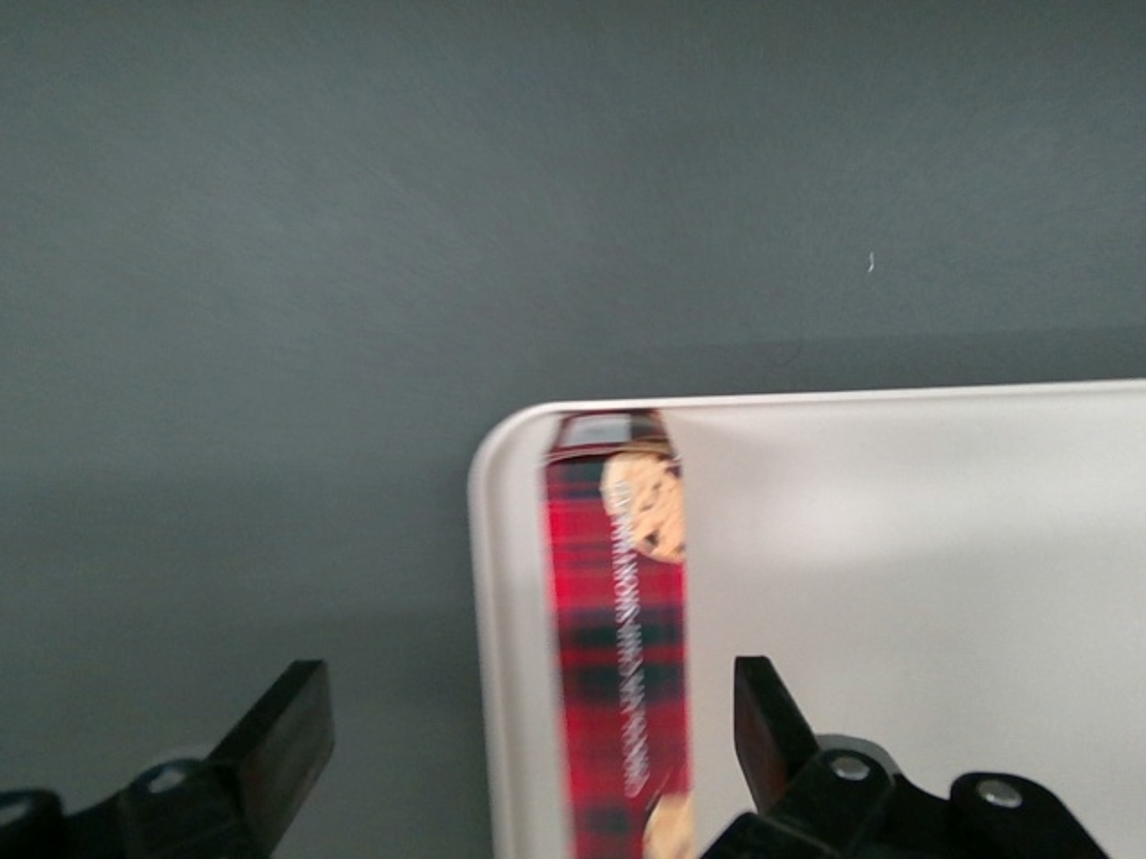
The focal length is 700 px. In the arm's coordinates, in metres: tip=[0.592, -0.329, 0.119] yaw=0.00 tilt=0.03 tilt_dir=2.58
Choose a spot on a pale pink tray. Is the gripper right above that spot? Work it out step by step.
Pale pink tray: at (896, 539)
Where the gripper would land: (537, 611)
Offset right in the picture ≈ 0.132 m
Offset up in the picture ≈ -0.003 m
Picture right, in the arm's axes = (cos(yaw), sin(yaw)) = (cos(0.00), sin(0.00)) = (1.000, 0.000)
Picture up, in the arm's axes = (-sin(yaw), cos(yaw)) = (0.000, 1.000)
Move = offset right × picture right + offset up × picture up = 0.132 × (1.000, 0.000) + (-0.003) × (0.000, 1.000) = (0.132, -0.003) m
New position = tip + move = (0.592, -0.329) + (0.132, -0.003) = (0.724, -0.332) m
Distance to move = √(0.132² + (-0.003)²) = 0.132 m
Lined up (within 0.02 m)? 0.132 ≥ 0.02, so no
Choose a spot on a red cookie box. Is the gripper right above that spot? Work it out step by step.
Red cookie box: at (618, 664)
Where the gripper would land: (537, 611)
Offset right in the picture ≈ 0.023 m
Offset up in the picture ≈ -0.016 m
Picture right, in the arm's axes = (cos(yaw), sin(yaw)) = (cos(0.00), sin(0.00)) = (1.000, 0.000)
Picture up, in the arm's axes = (-sin(yaw), cos(yaw)) = (0.000, 1.000)
Move = offset right × picture right + offset up × picture up = 0.023 × (1.000, 0.000) + (-0.016) × (0.000, 1.000) = (0.023, -0.016) m
New position = tip + move = (0.592, -0.329) + (0.023, -0.016) = (0.615, -0.345) m
Distance to move = √(0.023² + (-0.016)²) = 0.028 m
Lined up (within 0.02 m)? 0.028 ≥ 0.02, so no
